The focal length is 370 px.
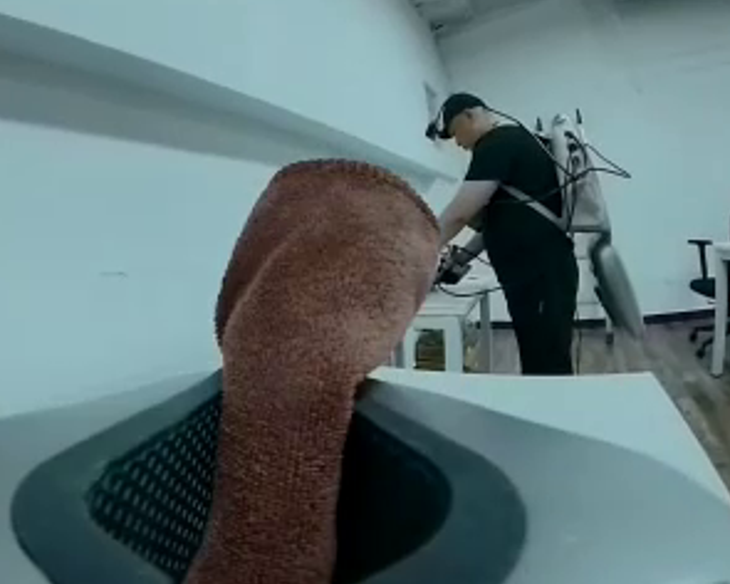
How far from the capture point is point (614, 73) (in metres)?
2.632

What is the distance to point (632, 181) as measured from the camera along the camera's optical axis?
9.209 ft

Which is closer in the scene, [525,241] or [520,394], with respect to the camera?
[520,394]

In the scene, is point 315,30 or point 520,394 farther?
point 315,30

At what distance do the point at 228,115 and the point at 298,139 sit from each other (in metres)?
0.396

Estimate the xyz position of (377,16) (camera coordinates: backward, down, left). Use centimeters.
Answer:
(-184.4, -160.8, -13.9)

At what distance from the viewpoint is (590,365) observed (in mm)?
2604

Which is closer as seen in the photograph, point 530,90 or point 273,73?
point 273,73

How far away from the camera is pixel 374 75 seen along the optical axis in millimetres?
1726

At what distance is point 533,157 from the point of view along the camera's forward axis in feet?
4.021

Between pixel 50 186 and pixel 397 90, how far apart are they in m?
1.932

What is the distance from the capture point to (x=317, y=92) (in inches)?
49.05

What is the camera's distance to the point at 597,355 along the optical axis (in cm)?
271.3

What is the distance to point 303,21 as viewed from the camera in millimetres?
1157

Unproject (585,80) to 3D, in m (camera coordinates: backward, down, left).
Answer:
(-2.748, -1.676, -1.983)

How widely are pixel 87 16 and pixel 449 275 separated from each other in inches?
59.41

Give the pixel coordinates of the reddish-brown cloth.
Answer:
[303, 409]

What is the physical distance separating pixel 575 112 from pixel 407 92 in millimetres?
1707
